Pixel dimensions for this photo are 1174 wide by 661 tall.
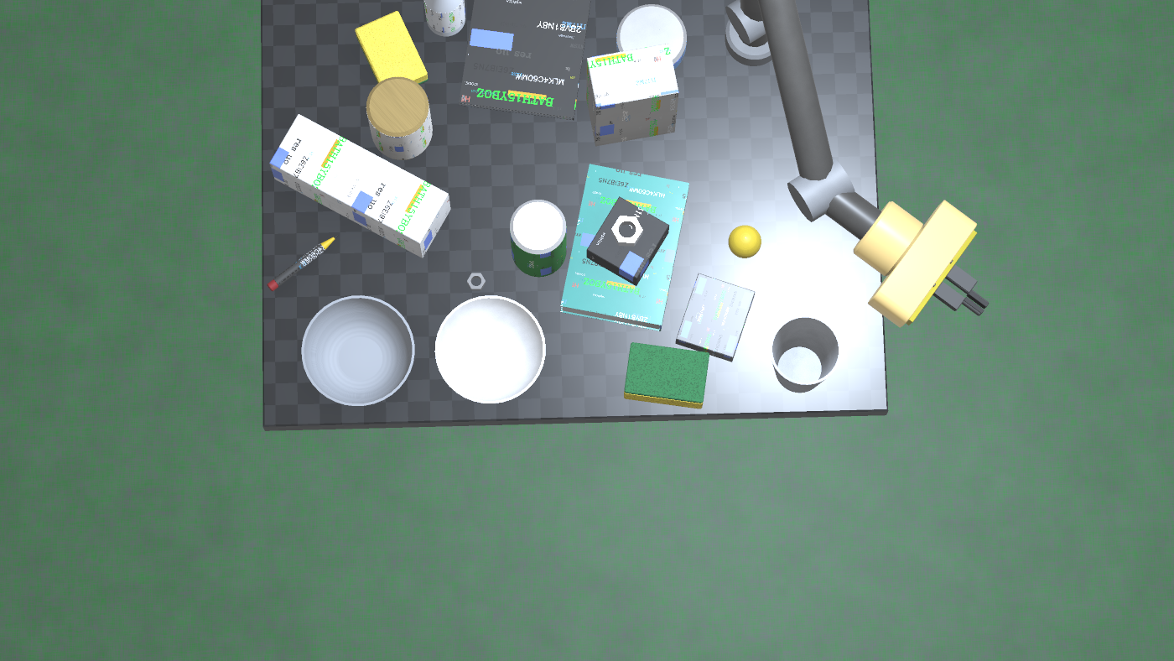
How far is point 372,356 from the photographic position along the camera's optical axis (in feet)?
12.998

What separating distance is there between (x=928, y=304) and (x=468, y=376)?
38.37 inches

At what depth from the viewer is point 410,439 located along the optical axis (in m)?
4.653

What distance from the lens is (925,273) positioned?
3.742m

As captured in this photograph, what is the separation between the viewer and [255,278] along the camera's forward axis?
4.703 meters

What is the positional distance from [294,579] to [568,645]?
39.1 cm

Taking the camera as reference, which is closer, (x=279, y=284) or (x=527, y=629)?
(x=279, y=284)

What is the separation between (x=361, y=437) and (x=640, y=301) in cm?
82.2

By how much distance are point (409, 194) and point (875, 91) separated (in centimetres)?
105.7

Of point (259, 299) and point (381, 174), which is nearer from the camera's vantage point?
point (381, 174)

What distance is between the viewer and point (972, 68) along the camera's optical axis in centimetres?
477.5

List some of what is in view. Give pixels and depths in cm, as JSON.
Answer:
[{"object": "nut", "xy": [480, 286], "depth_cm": 397.5}, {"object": "box", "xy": [627, 256], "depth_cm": 391.9}]

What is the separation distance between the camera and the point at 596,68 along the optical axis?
3.871 meters

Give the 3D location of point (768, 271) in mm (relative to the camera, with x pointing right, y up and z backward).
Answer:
(218, 71, -3991)

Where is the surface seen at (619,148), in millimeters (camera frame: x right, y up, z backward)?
(39, 221, -4024)

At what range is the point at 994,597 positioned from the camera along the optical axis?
15.116 feet

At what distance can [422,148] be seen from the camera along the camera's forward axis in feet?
13.135
